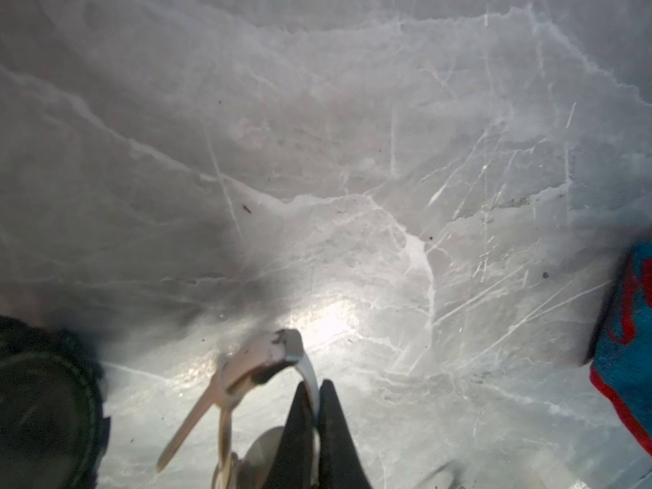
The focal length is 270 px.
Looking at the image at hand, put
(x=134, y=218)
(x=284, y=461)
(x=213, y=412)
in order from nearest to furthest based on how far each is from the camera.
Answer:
1. (x=284, y=461)
2. (x=134, y=218)
3. (x=213, y=412)

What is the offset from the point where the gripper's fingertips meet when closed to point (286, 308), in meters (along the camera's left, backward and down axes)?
(0.014, -0.020, -0.024)

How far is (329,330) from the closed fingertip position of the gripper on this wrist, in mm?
33

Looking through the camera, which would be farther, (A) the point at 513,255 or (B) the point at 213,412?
(A) the point at 513,255

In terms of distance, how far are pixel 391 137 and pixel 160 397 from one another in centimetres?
13.4

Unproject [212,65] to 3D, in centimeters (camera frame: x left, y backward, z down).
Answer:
(3.6, -8.5, -5.3)

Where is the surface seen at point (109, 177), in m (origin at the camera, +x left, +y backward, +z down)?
(0.067, -0.083, -0.020)

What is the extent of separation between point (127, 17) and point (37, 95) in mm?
32

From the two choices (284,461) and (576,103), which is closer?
(284,461)

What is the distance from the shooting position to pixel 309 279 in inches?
4.57

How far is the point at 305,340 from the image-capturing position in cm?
12.3

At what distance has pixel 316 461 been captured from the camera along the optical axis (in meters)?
0.073

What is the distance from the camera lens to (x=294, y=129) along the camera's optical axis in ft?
0.321

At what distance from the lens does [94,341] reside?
0.307 feet

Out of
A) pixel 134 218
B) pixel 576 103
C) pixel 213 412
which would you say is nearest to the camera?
pixel 134 218

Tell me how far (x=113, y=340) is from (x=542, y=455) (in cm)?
31.7

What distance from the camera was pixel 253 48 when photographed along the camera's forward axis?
0.087m

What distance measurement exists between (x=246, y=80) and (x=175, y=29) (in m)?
0.023

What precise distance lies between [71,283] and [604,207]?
0.885 ft

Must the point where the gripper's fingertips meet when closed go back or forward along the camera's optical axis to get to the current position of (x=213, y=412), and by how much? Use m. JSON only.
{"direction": "forward", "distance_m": 0.022}

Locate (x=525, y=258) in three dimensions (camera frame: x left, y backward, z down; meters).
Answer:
(-0.114, -0.160, 0.008)

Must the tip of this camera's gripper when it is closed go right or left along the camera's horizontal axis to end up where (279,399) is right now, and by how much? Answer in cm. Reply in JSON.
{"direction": "left", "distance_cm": 1.9}

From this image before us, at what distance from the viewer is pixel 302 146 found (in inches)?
3.96

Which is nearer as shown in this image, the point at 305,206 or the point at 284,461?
the point at 284,461

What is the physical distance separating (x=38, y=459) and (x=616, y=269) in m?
0.303

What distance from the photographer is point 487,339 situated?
168 mm

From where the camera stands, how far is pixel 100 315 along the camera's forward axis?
92 millimetres
